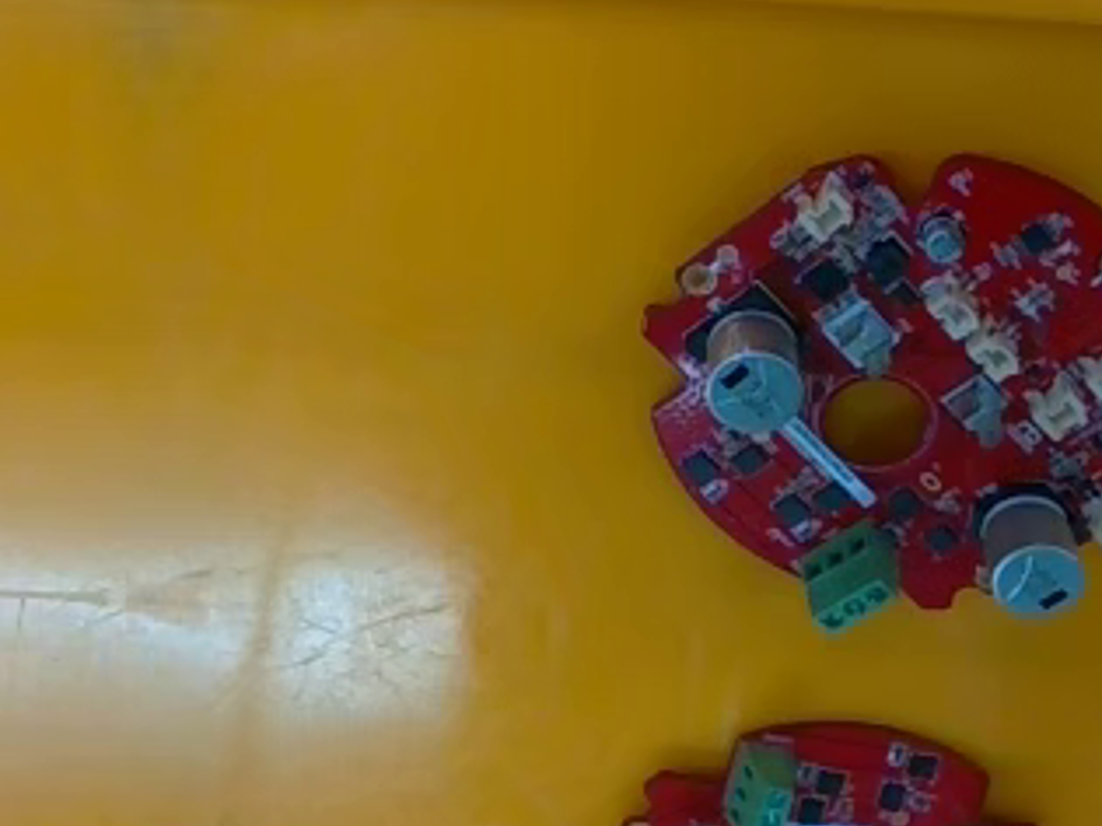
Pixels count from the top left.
> Find the distance between the circuit board near (x=1023, y=327) and the camera. Report lengths in m. Roughly is fine.
0.23
> In the real world, how wide is the green terminal block near (x=862, y=568)? Report lengths in m. Roughly is fine.
0.02
> How far apart, point to point, are the circuit board near (x=1023, y=327) and the green terminal block near (x=862, y=568)? Report lengths in m. Roughly is fine.
0.05
